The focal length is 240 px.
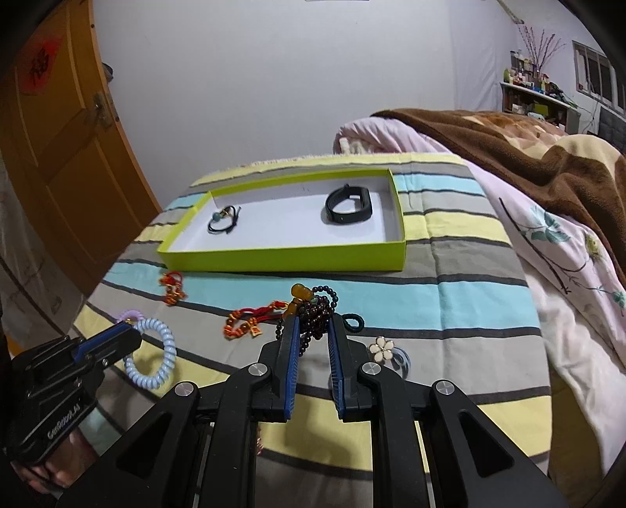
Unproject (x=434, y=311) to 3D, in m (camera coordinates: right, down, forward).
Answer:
(0.095, 0.038, 0.167)

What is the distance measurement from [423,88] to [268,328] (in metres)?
1.716

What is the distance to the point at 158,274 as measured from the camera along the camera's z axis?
275 mm

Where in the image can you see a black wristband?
(349, 205)

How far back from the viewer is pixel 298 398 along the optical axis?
0.144 m

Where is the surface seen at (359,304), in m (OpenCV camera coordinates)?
(0.039, 0.034, 0.190)

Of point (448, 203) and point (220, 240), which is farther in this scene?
point (220, 240)

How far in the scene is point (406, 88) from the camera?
1135 millimetres

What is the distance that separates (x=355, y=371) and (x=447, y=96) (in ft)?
6.264

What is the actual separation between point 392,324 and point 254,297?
0.407ft

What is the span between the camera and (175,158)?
1.109 m

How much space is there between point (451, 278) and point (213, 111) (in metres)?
1.319

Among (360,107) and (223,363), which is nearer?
(223,363)

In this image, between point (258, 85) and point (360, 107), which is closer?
point (258, 85)

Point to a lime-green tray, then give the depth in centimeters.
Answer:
(282, 256), 21.3 centimeters

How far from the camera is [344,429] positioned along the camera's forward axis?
0.403ft

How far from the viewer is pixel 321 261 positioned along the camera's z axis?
21.0 centimetres

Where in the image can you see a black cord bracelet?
(223,218)

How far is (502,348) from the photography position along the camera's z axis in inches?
4.98

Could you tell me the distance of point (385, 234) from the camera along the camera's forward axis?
9.50 inches

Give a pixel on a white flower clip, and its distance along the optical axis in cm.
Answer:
[381,349], 14.4 cm

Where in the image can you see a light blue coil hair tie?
(156, 359)
